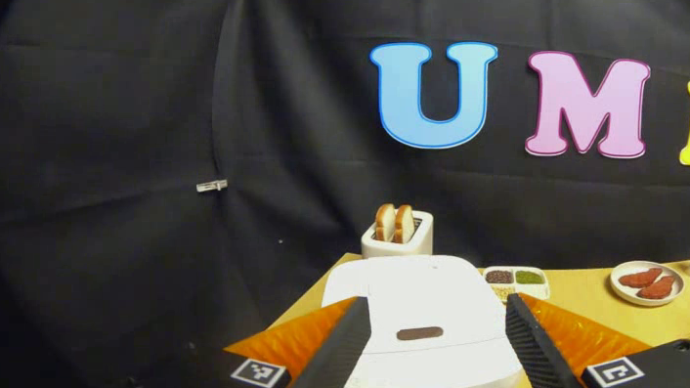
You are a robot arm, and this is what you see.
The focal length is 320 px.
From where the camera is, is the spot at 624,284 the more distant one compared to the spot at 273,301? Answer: No.
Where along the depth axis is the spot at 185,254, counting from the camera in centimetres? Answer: 86.2 centimeters.
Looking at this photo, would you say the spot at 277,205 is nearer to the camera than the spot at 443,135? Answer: No.
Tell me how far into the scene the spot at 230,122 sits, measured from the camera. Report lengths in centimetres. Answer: 93.8 centimeters.
